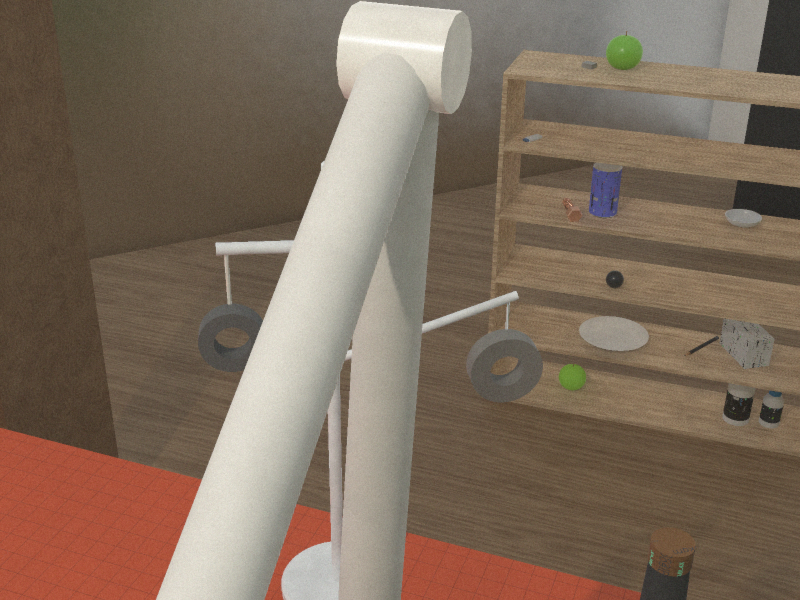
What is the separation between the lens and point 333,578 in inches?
42.40

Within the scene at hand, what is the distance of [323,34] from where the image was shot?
340.7 cm

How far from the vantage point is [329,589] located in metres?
1.066

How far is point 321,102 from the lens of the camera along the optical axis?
3510 mm

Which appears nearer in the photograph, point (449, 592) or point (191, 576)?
point (191, 576)

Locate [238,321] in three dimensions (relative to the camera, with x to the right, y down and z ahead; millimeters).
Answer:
(-139, 19, 901)

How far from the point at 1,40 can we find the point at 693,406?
1.827 m

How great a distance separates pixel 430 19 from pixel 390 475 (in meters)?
0.285

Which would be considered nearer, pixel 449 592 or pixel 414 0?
pixel 449 592

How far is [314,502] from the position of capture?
7.618 feet

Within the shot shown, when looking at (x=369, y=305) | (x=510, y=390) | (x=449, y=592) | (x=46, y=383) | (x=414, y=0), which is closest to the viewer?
(x=369, y=305)

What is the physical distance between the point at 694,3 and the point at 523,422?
7.266ft

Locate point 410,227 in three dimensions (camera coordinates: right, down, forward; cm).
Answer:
(0.6, -4.3, 61.6)

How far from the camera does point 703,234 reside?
2364 millimetres

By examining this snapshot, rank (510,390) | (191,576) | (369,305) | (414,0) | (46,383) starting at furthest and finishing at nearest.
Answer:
(414,0) > (46,383) > (510,390) > (369,305) > (191,576)

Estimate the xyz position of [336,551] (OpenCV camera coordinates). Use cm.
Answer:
(-6.4, 25.5, 105.7)

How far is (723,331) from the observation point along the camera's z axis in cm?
257.2

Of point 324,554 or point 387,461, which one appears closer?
point 387,461

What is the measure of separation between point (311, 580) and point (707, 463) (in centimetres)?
161.0

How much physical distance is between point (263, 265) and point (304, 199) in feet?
1.280

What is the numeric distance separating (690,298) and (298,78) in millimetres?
1590

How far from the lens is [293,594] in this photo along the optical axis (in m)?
1.060

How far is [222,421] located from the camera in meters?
2.591
